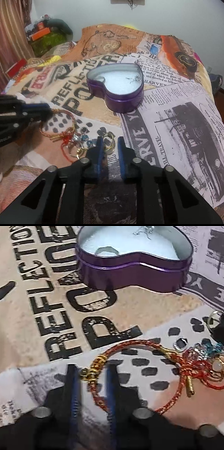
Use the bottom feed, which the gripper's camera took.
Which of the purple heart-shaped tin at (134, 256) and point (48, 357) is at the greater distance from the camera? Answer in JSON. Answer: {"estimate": "purple heart-shaped tin at (134, 256)"}
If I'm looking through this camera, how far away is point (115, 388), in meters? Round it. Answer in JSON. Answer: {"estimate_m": 0.10}
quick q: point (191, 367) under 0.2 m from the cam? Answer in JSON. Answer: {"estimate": true}
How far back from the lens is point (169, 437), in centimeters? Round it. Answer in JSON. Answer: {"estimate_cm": 7}
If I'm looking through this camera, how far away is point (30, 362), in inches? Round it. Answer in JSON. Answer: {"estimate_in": 5}
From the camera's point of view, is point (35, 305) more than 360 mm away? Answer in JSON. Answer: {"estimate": false}
